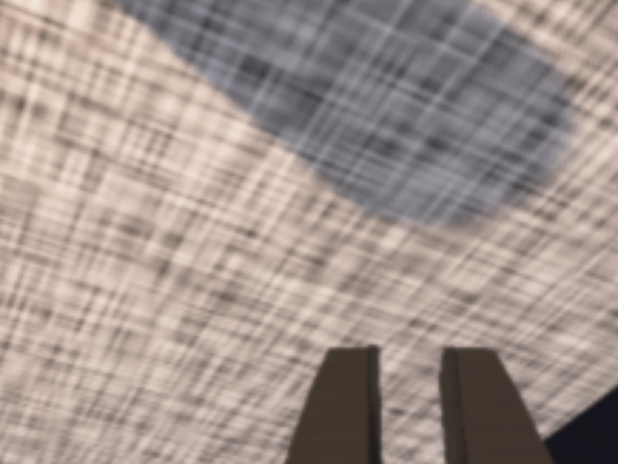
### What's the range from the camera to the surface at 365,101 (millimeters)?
Approximately 259 mm.

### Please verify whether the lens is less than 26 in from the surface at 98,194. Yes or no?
yes

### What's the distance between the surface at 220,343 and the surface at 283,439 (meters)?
Around 0.086 m, point to point.

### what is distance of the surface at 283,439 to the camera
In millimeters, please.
I'd say 419 mm.

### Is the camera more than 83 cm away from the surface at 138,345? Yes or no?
no

